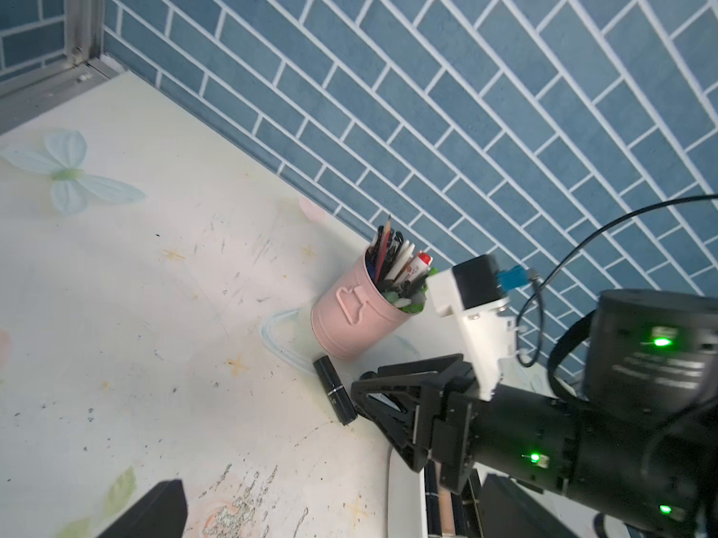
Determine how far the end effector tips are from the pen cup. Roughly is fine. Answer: 27 centimeters
